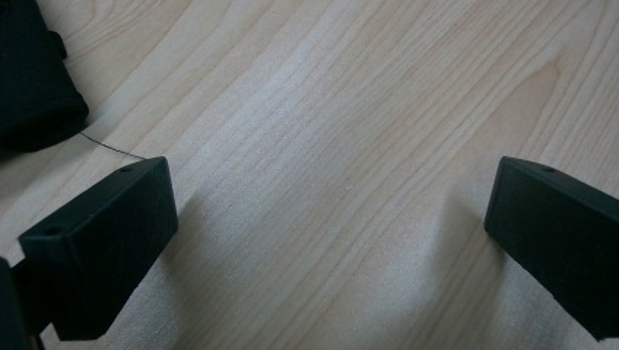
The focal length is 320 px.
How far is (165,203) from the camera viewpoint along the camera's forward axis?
0.260 ft

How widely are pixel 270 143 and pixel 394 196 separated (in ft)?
0.143

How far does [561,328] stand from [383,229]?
2.10 inches

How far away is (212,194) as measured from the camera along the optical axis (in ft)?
0.323

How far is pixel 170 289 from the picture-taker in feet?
0.288

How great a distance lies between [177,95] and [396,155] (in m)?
0.079

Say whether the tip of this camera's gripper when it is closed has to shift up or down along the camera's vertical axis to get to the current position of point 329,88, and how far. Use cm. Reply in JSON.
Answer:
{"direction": "up", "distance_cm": 3.3}

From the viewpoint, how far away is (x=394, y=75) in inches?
4.59

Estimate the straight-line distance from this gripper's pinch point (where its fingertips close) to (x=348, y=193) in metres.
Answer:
0.013

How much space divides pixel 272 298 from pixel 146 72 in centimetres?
9.2

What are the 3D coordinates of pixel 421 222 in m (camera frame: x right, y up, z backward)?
(0.034, -0.014, -0.096)

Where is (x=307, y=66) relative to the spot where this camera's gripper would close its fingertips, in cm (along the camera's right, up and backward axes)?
(-1.1, 4.3, -0.6)

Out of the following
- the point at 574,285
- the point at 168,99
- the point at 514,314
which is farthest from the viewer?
the point at 168,99

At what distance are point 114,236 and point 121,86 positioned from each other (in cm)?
7.6

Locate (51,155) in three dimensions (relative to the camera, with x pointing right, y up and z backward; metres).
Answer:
(-0.085, 0.007, -0.103)

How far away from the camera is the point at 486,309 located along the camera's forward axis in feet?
0.284

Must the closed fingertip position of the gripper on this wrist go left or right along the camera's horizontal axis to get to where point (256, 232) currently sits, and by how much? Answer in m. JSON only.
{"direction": "left", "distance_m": 0.026}

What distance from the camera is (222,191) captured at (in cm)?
9.9

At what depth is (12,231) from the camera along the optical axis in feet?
0.307

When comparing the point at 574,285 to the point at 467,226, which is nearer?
the point at 574,285

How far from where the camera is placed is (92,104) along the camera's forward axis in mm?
111

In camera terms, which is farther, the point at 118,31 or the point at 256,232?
the point at 118,31

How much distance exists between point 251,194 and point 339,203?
0.027m

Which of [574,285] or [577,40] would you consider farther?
[577,40]

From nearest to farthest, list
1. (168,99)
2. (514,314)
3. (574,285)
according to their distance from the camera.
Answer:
(574,285) → (514,314) → (168,99)

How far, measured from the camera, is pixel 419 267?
91mm

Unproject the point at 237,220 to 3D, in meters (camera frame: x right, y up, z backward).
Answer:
(-0.022, -0.014, -0.095)
